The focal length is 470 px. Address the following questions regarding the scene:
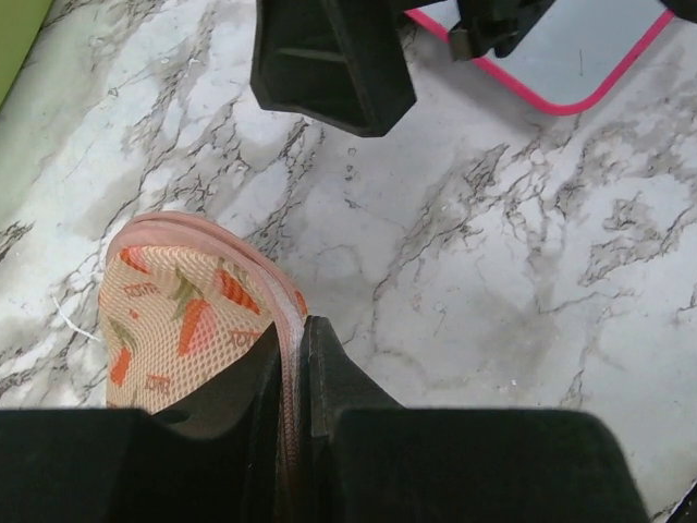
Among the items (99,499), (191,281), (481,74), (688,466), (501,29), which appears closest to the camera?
(99,499)

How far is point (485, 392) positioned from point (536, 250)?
9.3 cm

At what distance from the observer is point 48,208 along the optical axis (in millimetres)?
285

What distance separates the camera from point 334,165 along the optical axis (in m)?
0.303

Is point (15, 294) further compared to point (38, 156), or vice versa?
point (38, 156)

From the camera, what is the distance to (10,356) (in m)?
0.260

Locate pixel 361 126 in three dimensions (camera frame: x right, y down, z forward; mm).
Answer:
(4, -41, 144)

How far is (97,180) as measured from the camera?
292mm

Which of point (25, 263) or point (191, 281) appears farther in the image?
point (25, 263)

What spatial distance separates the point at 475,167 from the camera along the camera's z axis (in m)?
0.309

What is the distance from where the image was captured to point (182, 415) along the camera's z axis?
70 mm

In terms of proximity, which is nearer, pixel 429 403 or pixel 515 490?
pixel 515 490

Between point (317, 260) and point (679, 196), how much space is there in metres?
0.234

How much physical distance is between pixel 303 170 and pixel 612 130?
8.12 inches

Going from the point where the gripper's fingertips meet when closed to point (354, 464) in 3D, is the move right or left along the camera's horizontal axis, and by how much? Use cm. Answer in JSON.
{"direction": "right", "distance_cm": 1.6}

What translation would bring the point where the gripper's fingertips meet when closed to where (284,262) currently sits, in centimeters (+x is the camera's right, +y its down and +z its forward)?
(-2.3, -2.0, 13.7)

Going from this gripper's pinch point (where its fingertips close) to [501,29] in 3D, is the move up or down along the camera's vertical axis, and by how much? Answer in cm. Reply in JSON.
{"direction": "up", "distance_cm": 8.4}

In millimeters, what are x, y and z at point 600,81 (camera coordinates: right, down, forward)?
(148, -106, 285)

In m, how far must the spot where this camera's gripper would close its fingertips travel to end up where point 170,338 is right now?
0.057

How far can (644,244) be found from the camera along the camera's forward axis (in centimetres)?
30.1

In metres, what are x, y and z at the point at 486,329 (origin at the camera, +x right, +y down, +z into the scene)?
(0.080, 0.040, 0.282)

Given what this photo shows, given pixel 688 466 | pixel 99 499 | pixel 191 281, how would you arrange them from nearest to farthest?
pixel 99 499
pixel 191 281
pixel 688 466

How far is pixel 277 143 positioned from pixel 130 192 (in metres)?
0.098

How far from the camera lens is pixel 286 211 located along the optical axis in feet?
0.963

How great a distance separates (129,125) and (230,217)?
95 millimetres

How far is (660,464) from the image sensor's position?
26.8 centimetres

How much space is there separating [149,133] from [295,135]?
9.6cm
